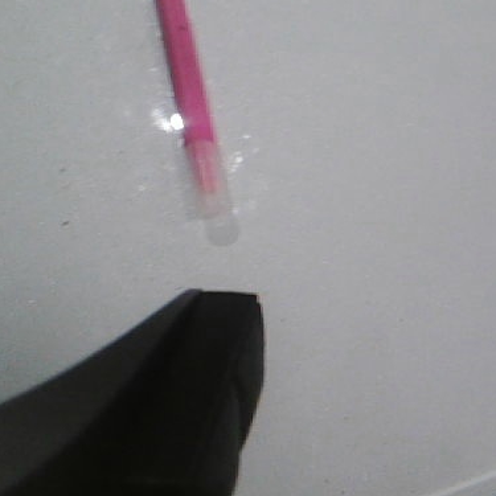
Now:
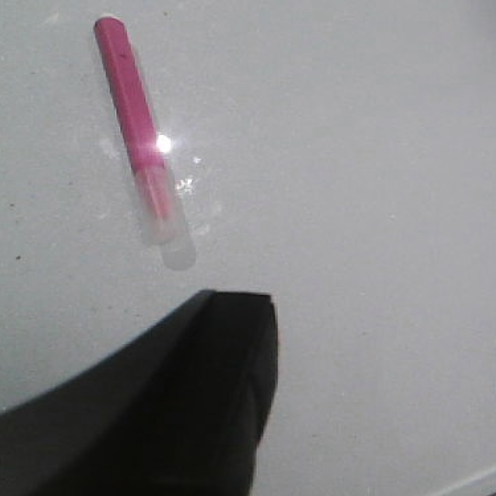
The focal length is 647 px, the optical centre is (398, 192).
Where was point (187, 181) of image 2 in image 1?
[235, 157]
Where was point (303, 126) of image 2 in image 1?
[351, 109]
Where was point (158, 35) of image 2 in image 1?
[213, 9]
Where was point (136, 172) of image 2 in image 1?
[187, 145]
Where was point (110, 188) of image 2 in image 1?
[160, 159]
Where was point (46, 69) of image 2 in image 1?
[103, 37]
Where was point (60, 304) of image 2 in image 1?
[107, 270]
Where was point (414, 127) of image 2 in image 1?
[462, 117]
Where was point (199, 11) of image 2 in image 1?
out of view
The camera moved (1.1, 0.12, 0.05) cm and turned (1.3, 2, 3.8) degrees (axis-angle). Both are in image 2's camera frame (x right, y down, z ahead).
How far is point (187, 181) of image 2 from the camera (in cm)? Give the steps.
In image 1: (235, 157)
Lens distortion: small
With the camera's turn undone = (235, 157) rotated by (-1.3, -2, -3.8) degrees = (209, 183)
Parallax in x = 209 - 187 = 22 px
Pixels from centre = 209 - 398 = -189 px
Depth = (focal length * move right - pixels from centre * move ahead) / parallax = (647 * 1.1 - (-189) * 0.05) / 22 = (711.7 - (-9.45)) / 22 = 721.15 / 22 = 32.8 cm
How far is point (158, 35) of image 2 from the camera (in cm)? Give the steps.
In image 1: (213, 9)
Lens distortion: small
With the camera's turn undone = (213, 9) rotated by (-1.3, -2, -3.8) degrees = (178, 36)
Parallax in x = 178 - 158 = 20 px
Pixels from centre = 178 - 398 = -220 px
Depth = (focal length * move right - pixels from centre * move ahead) / parallax = (647 * 1.1 - (-220) * 0.05) / 20 = (711.7 - (-11)) / 20 = 722.7 / 20 = 36.1 cm
